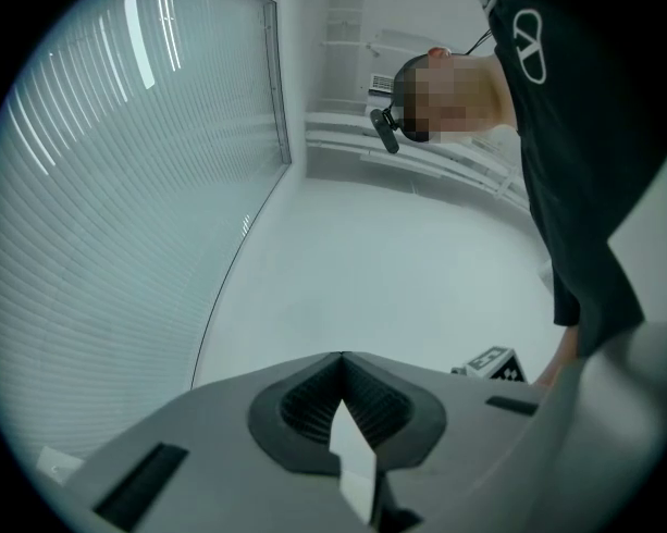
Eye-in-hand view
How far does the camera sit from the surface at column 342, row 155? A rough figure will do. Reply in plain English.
157 centimetres or so.
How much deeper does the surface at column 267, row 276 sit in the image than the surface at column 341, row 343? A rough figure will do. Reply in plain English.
15 centimetres.
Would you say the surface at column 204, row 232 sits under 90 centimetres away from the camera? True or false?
True
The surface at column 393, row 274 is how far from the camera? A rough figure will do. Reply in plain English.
Maybe 96 centimetres.
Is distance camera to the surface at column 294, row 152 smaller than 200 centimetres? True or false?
True
